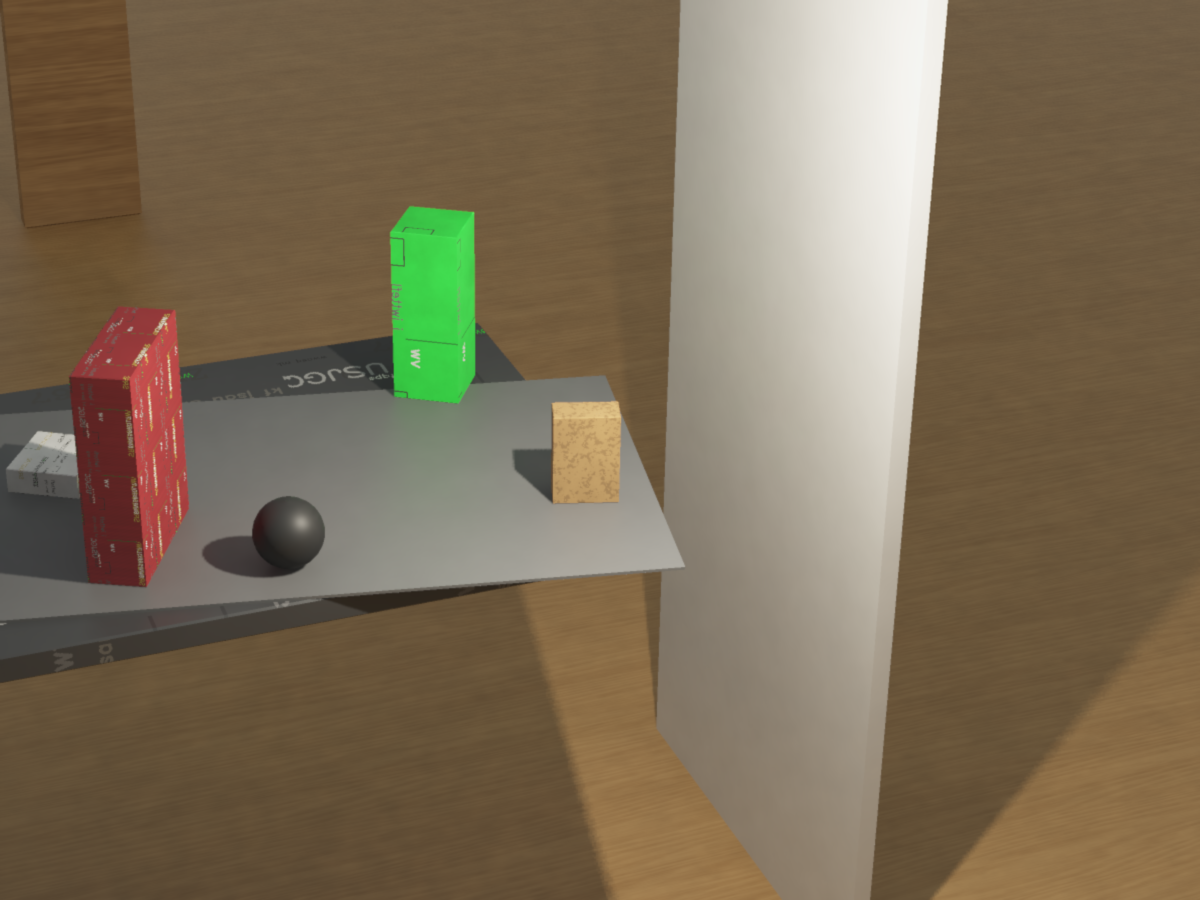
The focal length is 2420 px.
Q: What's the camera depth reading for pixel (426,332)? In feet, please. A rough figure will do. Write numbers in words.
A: eight feet
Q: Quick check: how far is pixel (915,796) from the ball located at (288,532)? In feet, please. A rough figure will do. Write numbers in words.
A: four feet
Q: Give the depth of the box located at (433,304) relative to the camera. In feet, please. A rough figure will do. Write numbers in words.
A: eight feet
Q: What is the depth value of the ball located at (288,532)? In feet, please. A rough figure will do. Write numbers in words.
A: seven feet
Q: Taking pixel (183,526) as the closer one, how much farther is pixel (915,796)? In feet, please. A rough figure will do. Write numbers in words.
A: two feet
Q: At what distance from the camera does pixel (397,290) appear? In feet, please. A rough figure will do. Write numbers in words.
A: eight feet
